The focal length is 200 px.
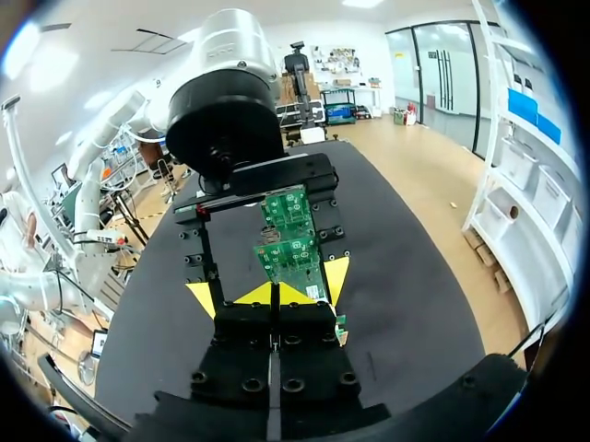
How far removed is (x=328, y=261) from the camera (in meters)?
0.132

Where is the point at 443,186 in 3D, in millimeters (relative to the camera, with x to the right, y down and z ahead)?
(1592, -282, 1429)

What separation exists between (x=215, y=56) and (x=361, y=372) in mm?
372

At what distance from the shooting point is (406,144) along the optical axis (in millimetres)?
2251

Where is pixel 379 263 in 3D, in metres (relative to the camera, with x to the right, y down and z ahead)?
(0.157, 0.080, 0.284)

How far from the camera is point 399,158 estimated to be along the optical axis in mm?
1969

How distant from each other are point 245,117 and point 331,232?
96 millimetres

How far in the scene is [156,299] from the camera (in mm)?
307

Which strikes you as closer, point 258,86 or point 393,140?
point 258,86

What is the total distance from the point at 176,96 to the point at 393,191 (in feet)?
1.528

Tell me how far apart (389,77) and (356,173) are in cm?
429.9

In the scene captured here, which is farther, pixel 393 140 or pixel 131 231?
pixel 393 140

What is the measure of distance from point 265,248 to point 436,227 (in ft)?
4.923

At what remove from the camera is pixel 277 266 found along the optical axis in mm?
186

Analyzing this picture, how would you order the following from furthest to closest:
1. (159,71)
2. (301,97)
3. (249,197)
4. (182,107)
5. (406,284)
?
1. (159,71)
2. (301,97)
3. (406,284)
4. (249,197)
5. (182,107)

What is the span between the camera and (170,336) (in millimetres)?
241

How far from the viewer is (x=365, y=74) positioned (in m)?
2.964

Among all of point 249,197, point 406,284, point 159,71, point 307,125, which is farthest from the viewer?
point 159,71

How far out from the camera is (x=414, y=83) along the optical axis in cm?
256.5

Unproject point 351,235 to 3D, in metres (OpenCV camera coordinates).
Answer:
(0.128, 0.038, 0.348)

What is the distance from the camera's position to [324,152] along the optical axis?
65.8 cm

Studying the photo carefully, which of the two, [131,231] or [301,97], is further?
[131,231]

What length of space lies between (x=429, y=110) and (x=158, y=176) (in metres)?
4.858
